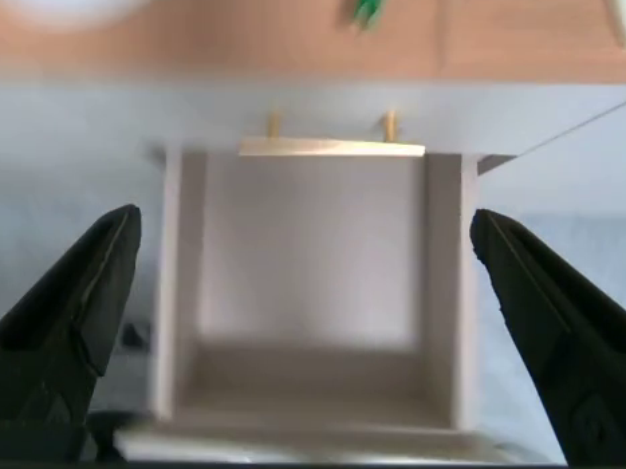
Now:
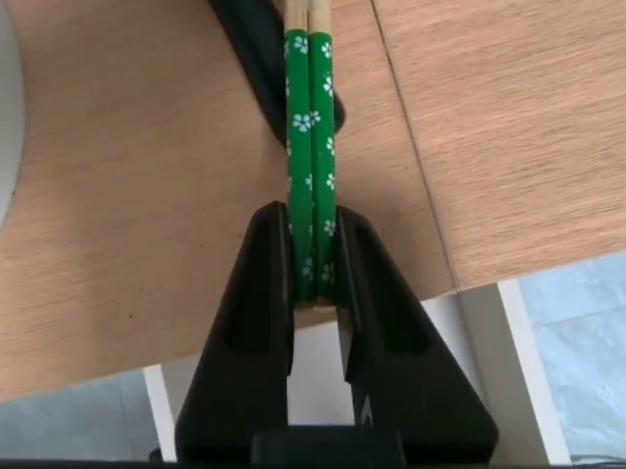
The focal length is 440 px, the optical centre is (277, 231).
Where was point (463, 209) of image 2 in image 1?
[454, 46]
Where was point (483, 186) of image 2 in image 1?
[469, 36]
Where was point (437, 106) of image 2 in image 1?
out of view
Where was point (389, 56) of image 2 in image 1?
out of view
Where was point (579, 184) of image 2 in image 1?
[525, 50]
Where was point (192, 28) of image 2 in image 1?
out of view
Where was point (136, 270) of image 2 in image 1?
[245, 28]
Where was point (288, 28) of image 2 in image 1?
out of view
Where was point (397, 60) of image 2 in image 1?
out of view
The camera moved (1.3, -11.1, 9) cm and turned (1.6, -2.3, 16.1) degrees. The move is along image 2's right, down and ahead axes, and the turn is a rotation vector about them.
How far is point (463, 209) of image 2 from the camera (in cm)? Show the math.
Same point in image 1: (454, 46)
Lens distortion: small
Corrected for the turn = (454, 46) rotated by (-1.6, 2.3, -16.1) degrees = (415, 13)
Disparity in y = 13 - 209 = -196 px
Pixels from centre = 13 - 231 = -218 px
Depth = (focal length * move down - pixels from centre * move ahead) / disparity = (440 * (-11.1) - (-218) * 9) / (-196) = (-4884 - (-1962)) / (-196) = -2922 / (-196) = 14.9 cm
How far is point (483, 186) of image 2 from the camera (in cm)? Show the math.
Same point in image 1: (469, 36)
Lens distortion: small
Corrected for the turn = (469, 36) rotated by (-1.6, 2.3, -16.1) degrees = (427, 0)
Disparity in y = 0 - 186 = -186 px
Pixels from centre = 0 - 231 = -231 px
Depth = (focal length * move down - pixels from centre * move ahead) / disparity = (440 * (-11.1) - (-231) * 9) / (-186) = (-4884 - (-2079)) / (-186) = -2805 / (-186) = 15.1 cm
